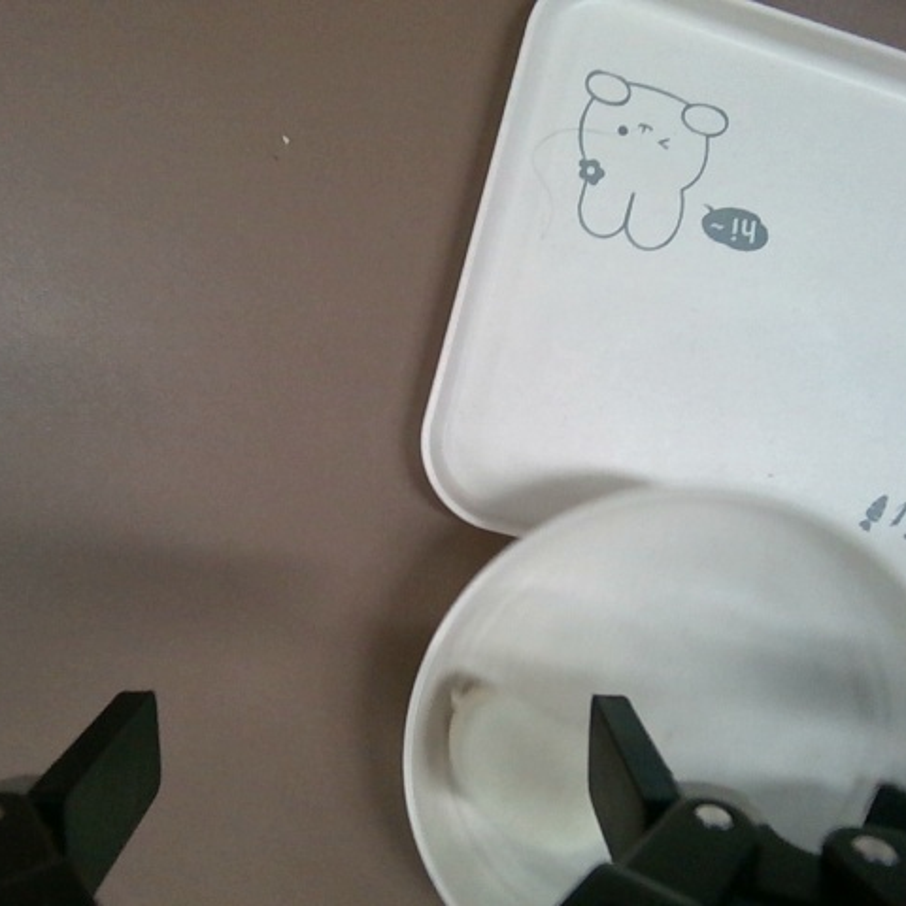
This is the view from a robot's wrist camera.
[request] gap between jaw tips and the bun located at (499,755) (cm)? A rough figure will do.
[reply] 13 centimetres from the fingertips.
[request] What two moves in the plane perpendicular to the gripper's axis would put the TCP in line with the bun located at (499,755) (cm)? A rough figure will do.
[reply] To line the gripper up with the bun located at (499,755) in its own frame, it should move 4 centimetres right and 6 centimetres down.
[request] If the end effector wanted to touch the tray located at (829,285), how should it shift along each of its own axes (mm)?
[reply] It's 178 millimetres right, 122 millimetres up and 144 millimetres forward.
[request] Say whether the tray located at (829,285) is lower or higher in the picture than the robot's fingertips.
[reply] In the picture, the tray located at (829,285) appears higher than the robot's fingertips.
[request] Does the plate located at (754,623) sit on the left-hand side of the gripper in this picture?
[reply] No.
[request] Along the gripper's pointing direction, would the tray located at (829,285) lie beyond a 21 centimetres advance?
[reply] No.
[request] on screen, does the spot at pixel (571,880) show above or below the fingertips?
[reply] The spot at pixel (571,880) appears below the fingertips in the photo.
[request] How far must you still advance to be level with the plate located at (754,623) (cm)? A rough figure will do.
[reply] Approximately 13 centimetres.
